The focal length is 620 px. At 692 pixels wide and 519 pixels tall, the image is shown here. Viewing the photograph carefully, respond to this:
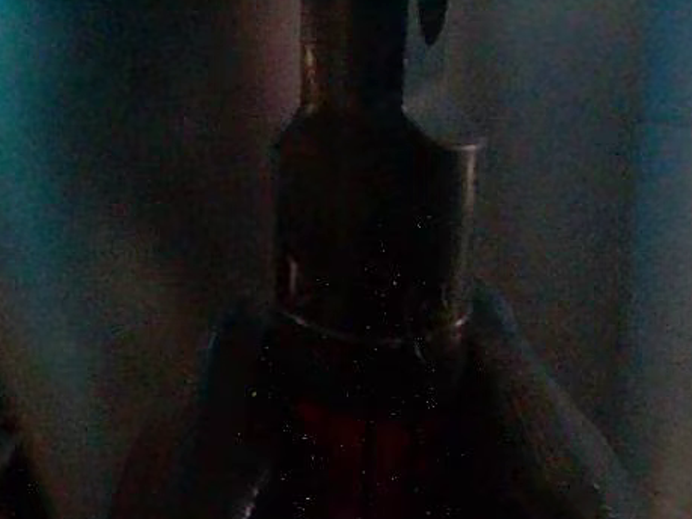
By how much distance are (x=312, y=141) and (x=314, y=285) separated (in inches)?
0.59

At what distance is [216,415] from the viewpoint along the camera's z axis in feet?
0.208

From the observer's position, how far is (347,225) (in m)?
0.061

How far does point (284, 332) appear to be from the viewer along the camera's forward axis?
0.069 meters

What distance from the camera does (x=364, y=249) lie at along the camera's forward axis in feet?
0.203

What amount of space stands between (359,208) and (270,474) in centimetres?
2.8

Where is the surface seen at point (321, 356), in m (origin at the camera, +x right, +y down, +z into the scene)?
(-0.003, 0.011, 0.067)

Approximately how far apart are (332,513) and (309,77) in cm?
5.1

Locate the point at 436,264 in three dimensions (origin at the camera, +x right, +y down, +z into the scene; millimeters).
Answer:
(9, 1, 63)

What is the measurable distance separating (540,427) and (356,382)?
0.063 ft

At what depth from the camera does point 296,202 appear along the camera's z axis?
2.49 inches

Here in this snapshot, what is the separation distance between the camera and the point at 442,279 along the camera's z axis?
2.53 inches

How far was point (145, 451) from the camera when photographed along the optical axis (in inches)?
2.44

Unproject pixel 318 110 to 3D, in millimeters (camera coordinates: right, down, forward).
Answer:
(-3, -15, 61)

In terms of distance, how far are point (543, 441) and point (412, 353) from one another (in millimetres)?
15

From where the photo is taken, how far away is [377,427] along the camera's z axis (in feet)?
0.224

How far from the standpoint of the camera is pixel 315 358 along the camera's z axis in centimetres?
6.7
